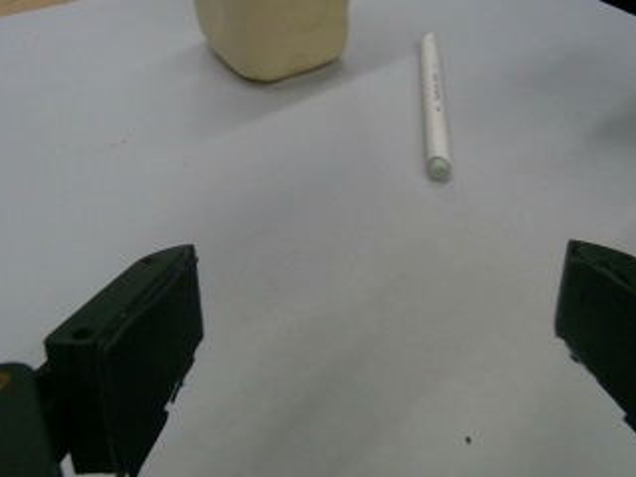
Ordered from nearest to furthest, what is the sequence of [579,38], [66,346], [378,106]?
[66,346] → [378,106] → [579,38]

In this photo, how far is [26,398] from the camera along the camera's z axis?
0.194 ft

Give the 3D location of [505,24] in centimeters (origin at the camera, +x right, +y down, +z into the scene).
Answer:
(15.4, -17.5, 34.5)

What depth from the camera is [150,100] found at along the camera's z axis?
26.5cm

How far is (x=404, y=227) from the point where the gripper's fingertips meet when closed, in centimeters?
10.2

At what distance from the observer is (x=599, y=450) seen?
14.9 cm

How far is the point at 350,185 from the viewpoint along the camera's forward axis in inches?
8.89

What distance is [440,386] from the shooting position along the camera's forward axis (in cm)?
16.3

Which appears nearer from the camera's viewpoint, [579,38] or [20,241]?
[20,241]

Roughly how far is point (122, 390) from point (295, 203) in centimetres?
15.7

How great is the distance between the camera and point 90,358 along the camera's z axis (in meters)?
0.062

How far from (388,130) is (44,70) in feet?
0.728

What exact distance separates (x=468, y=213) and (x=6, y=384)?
19.9cm

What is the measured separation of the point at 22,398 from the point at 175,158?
0.625ft

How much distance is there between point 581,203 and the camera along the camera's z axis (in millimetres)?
224

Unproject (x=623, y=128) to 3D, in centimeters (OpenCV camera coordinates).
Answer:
(19.5, -7.0, 26.6)

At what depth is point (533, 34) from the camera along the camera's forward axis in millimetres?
337

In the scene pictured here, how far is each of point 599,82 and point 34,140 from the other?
36.4 centimetres

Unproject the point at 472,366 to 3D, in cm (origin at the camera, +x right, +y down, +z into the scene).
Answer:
(6.1, 5.1, 16.8)

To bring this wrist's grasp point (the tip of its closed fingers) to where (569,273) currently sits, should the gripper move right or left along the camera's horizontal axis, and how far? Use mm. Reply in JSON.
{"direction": "right", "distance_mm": 37}

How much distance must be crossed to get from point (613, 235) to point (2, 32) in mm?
405

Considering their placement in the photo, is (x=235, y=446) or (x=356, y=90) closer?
(x=235, y=446)

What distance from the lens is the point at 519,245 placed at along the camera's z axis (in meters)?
0.205

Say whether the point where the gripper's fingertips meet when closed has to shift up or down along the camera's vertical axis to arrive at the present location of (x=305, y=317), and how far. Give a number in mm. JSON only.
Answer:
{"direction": "down", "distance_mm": 25}

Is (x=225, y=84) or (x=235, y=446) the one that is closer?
(x=235, y=446)

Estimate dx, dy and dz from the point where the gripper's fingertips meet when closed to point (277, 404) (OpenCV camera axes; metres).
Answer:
(-0.029, 0.053, 0.044)

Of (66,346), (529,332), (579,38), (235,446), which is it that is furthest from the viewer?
(579,38)
